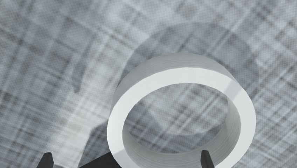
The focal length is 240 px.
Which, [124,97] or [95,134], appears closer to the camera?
[124,97]

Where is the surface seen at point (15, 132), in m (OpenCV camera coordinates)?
(-0.098, 0.036, 0.174)

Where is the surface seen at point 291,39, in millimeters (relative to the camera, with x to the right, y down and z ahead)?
(91, -28, 151)

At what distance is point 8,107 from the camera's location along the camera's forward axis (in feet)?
0.538

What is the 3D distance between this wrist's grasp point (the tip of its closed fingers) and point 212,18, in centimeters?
9.7

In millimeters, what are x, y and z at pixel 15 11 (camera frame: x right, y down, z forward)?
(-76, -41, 135)

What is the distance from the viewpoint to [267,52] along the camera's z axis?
0.154m

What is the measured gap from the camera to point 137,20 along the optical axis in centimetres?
14.1

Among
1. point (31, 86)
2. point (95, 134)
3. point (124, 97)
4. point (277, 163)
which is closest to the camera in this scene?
point (124, 97)

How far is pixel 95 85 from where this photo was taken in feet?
0.523

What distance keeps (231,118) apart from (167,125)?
1.82 inches

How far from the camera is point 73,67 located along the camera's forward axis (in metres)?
0.153

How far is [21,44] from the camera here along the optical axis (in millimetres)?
144

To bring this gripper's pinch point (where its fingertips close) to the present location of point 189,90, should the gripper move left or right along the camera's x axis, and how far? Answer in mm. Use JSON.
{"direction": "right", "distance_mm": 41}

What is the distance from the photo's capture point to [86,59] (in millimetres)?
151

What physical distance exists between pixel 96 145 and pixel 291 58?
0.496 feet

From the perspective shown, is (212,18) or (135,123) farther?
(135,123)

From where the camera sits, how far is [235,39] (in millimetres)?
149

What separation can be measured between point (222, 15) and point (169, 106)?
0.070m

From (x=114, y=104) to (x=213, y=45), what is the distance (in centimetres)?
7.2

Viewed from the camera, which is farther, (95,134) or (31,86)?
(95,134)

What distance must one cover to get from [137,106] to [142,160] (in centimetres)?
3.9

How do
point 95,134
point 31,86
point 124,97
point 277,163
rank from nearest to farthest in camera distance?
point 124,97, point 31,86, point 95,134, point 277,163

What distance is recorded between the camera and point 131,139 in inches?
6.93

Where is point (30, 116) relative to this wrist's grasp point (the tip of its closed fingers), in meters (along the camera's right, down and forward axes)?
(-0.071, -0.020, 0.027)

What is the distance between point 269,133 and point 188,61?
0.328ft

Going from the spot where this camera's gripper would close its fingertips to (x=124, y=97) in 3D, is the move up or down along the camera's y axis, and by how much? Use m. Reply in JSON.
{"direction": "up", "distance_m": 0.036}
